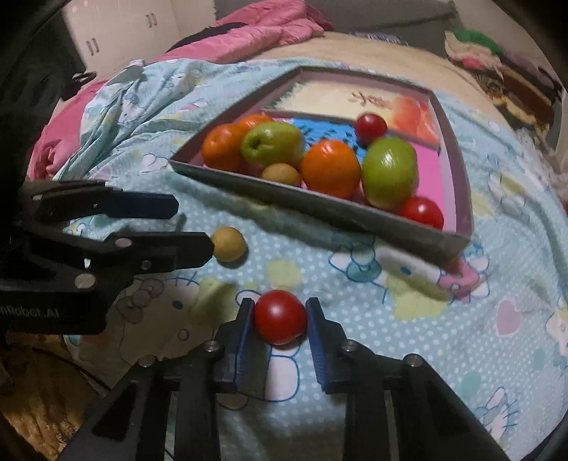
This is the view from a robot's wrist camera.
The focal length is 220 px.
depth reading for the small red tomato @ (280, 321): 11cm
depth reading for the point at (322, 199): 11cm
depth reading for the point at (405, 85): 23cm
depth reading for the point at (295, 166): 15cm
